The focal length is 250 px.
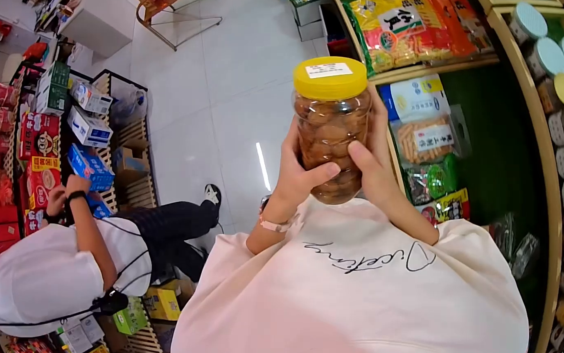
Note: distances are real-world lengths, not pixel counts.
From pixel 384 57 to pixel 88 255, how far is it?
3.454 ft

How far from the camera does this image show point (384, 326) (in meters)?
0.176

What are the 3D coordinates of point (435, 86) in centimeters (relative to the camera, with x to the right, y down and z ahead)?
(55.7, -34.2, 75.4)

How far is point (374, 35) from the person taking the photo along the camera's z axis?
2.594 ft

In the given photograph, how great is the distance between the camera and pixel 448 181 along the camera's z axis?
0.724 metres

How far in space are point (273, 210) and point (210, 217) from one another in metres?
1.185

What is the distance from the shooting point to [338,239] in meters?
0.317

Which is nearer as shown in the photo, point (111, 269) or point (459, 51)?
point (111, 269)

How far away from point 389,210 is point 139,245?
2.470 ft

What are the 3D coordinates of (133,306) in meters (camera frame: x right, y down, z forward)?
(-0.885, 0.733, 1.133)

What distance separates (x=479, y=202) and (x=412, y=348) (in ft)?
2.662

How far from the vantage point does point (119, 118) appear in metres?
1.616

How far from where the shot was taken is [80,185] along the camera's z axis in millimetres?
573

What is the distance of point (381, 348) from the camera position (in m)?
0.155

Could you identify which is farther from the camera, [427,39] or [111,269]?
[427,39]

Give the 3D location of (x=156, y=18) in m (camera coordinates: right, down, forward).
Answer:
(-0.950, -1.164, 1.410)

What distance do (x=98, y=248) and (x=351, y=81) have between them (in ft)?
2.142

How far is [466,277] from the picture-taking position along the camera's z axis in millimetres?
206

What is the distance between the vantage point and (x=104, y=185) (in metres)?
1.204

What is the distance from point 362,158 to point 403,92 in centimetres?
69.8
